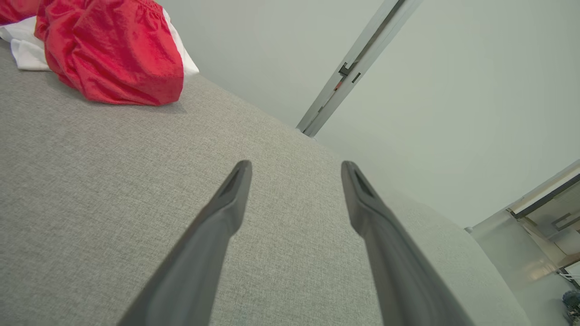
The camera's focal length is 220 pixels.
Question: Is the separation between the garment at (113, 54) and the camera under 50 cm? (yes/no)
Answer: yes

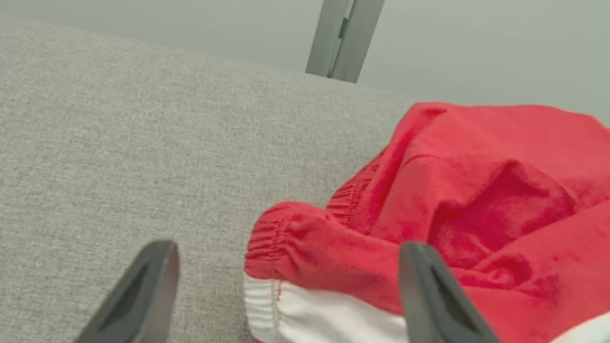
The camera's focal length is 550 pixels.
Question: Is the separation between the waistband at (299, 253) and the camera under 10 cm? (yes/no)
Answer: no

